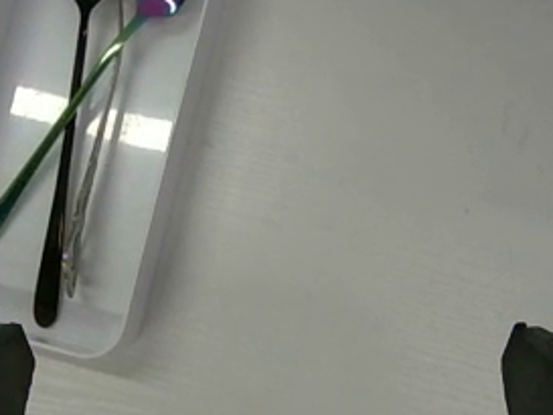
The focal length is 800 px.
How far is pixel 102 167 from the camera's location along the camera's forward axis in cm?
38.0

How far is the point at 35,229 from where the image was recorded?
37.7cm

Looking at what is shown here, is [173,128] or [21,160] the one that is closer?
[173,128]

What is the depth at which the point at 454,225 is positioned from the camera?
0.374m

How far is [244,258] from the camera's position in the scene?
375 millimetres

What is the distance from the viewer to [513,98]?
38.0 centimetres

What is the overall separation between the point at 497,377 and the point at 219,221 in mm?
147

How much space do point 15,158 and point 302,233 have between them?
0.467 feet

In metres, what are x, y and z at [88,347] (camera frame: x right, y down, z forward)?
(-0.088, 0.066, 0.371)

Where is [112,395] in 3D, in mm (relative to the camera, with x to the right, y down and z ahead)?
(-77, 88, 369)

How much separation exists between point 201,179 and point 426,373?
5.45 inches

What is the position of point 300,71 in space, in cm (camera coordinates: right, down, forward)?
(1.2, -6.5, 38.6)

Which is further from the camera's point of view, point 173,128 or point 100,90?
point 100,90

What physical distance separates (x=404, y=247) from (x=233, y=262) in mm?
80

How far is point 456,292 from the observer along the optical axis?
37.0 centimetres

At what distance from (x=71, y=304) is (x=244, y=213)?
0.301 ft

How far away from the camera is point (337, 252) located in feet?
1.228

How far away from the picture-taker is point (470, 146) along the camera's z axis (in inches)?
14.89

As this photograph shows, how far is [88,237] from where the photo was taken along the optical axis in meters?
0.376

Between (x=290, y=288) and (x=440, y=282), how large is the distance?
6.9 cm

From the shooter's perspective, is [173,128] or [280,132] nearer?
[173,128]
